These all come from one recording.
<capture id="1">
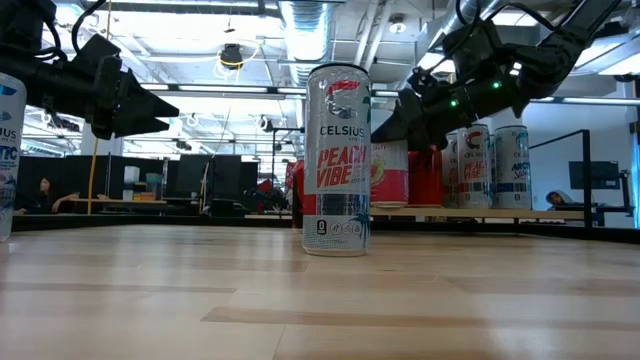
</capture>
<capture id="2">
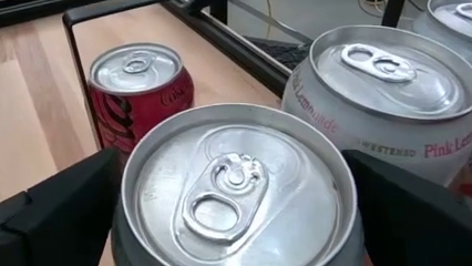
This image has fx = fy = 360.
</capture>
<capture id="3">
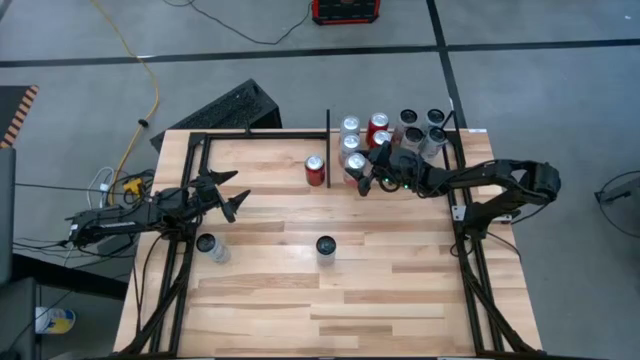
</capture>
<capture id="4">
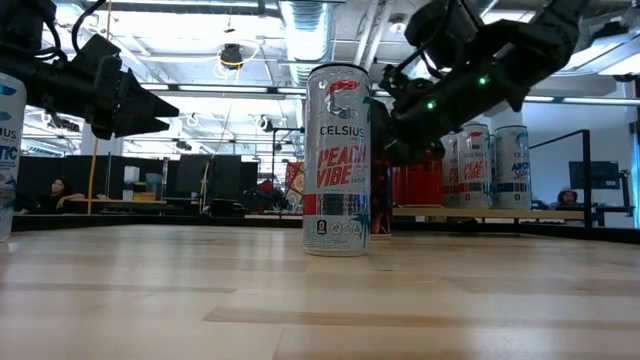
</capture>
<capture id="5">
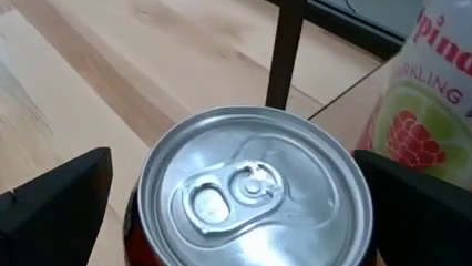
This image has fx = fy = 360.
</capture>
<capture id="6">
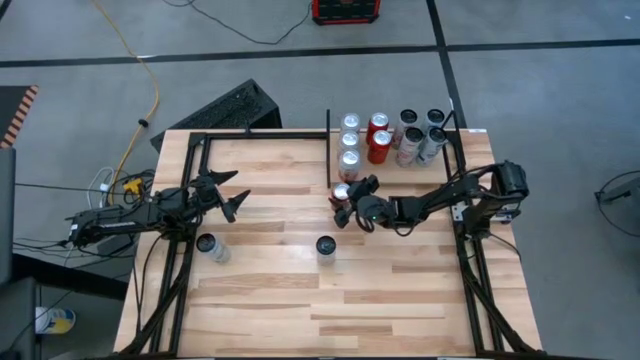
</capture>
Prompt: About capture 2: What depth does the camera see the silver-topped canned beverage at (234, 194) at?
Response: Approx. 0.085 meters.

